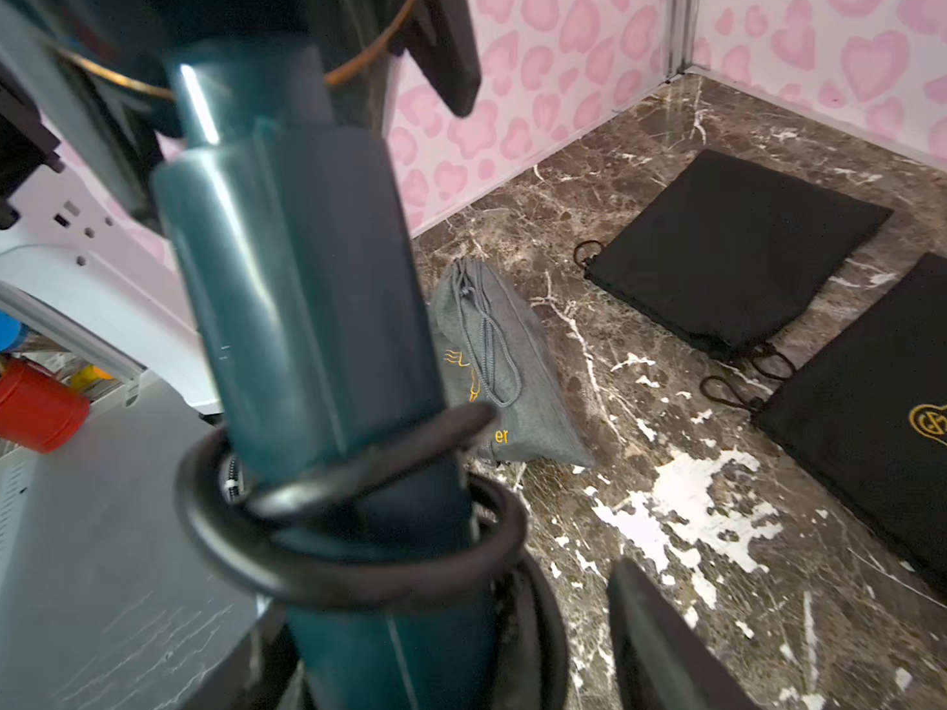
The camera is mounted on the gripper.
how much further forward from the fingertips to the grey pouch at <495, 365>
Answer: 276 mm ahead.
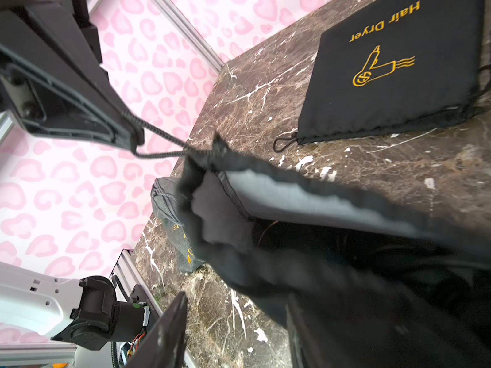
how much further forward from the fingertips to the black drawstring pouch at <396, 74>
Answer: 241 mm ahead.
